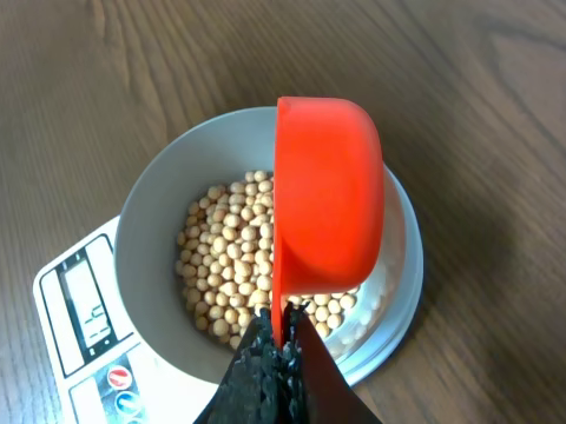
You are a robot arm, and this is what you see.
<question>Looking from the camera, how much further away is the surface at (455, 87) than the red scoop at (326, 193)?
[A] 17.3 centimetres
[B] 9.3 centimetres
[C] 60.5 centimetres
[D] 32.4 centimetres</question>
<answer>A</answer>
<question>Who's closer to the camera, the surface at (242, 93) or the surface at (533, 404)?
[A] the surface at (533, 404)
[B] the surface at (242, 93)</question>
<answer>A</answer>
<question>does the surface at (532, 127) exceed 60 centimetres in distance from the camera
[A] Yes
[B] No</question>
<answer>B</answer>
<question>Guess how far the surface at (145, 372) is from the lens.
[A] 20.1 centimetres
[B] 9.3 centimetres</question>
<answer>A</answer>
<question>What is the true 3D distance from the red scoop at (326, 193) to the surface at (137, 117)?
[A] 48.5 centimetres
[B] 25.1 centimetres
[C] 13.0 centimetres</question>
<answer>B</answer>
